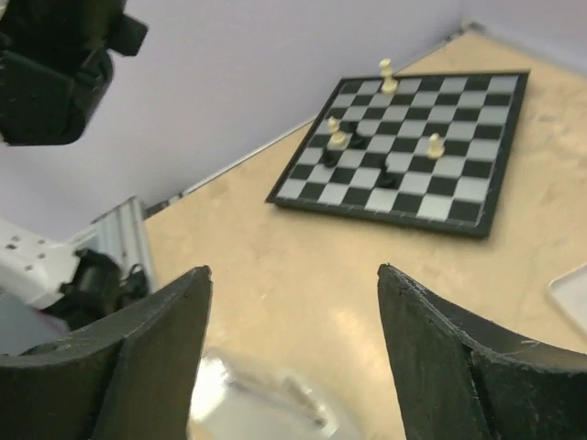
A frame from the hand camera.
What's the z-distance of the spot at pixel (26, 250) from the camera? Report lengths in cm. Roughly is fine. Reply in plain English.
Depth: 41 cm.
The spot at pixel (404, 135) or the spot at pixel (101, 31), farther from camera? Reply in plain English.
The spot at pixel (404, 135) is further away.
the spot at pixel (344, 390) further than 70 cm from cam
Nope
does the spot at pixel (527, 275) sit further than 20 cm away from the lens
Yep
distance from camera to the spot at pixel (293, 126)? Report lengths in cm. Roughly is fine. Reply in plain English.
It's 80 cm away.
